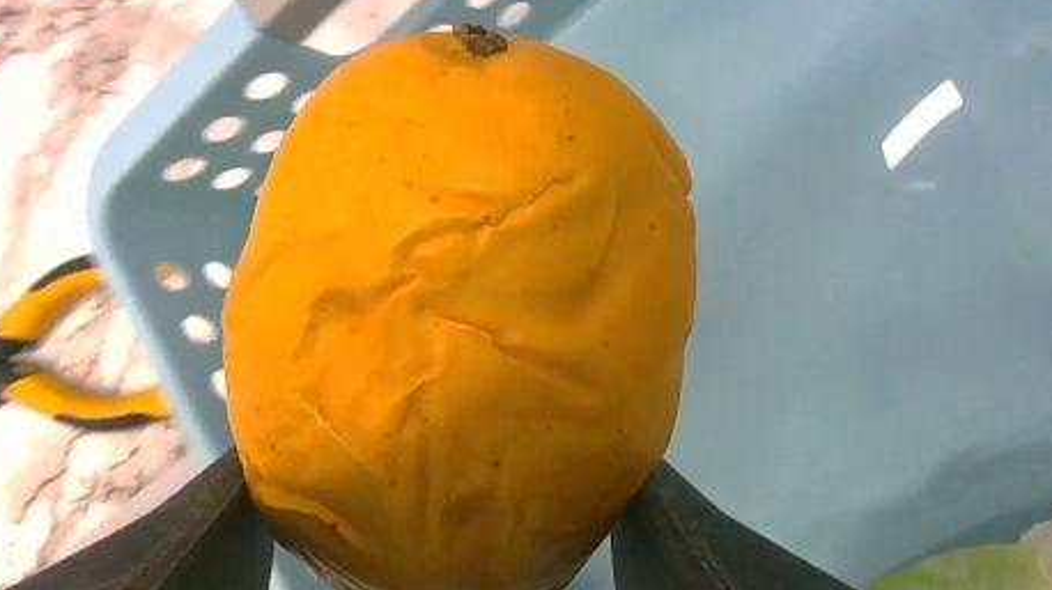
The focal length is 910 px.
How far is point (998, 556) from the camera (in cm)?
17.0
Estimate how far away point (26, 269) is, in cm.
33.5
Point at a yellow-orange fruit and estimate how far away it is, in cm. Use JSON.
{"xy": [462, 292], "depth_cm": 9.9}
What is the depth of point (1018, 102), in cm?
19.4
